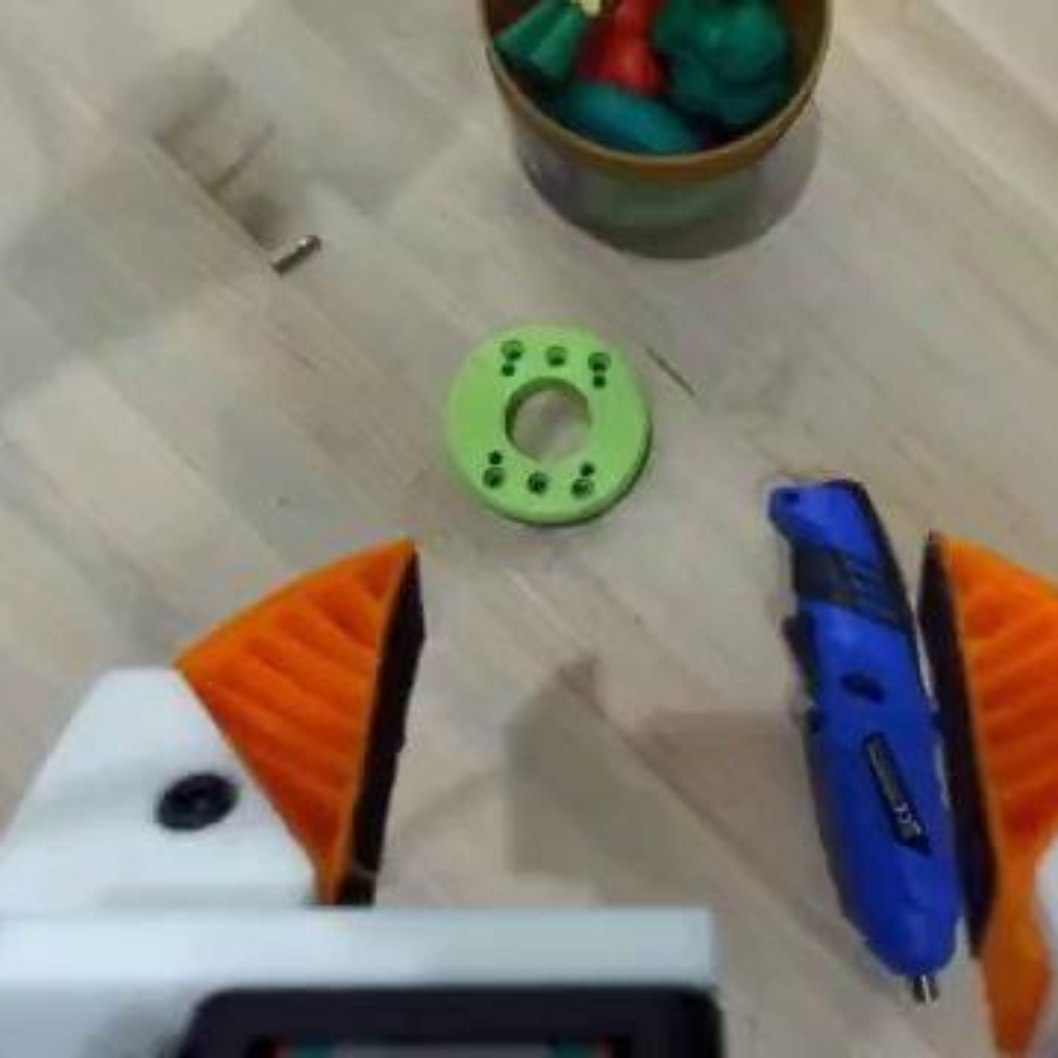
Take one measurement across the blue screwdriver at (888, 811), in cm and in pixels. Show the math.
Real size ≈ 21.7 cm
Edges: (833, 481), (919, 997)
Size in the image = sqrt((919 - 833)^2 + (997 - 481)^2) = 523 px
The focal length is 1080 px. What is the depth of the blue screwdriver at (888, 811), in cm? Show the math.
Distance from the camera = focal length * real size / size in the image = 1080 * 21.7 / 523 = 44.8 cm
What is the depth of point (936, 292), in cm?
50.9
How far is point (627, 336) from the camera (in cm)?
49.8
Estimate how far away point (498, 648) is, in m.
0.472
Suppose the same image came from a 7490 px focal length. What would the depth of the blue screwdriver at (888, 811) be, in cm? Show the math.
Distance from the camera = focal length * real size / size in the image = 7490 * 21.7 / 523 = 310.8 cm
